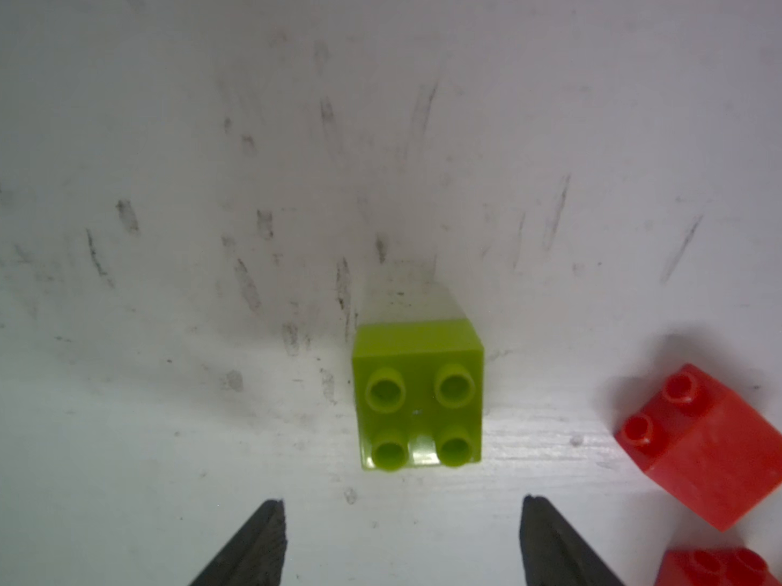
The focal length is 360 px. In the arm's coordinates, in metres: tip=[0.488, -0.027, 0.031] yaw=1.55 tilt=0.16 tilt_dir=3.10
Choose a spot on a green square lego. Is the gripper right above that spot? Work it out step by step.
Green square lego: pixel (415, 361)
Where the gripper would land: (403, 457)
Offset right in the picture ≈ 0.003 m
Offset up in the picture ≈ 0.041 m
Picture right, in the arm's axes = (cos(yaw), sin(yaw)) = (cos(1.55), sin(1.55)) = (0.021, 1.000)
Picture up, in the arm's axes = (-sin(yaw), cos(yaw)) = (-1.000, 0.021)
Move = offset right · picture right + offset up · picture up = 0.003 · (0.021, 1.000) + 0.041 · (-1.000, 0.021) = (-0.041, 0.004) m
Goal = tip + move = (0.488, -0.027) + (-0.041, 0.004) = (0.447, -0.023) m
Length of the move = √((-0.041)² + 0.004²) = 0.041 m
Lined up (within 0.02 m)? 0.041 ≥ 0.02, so no
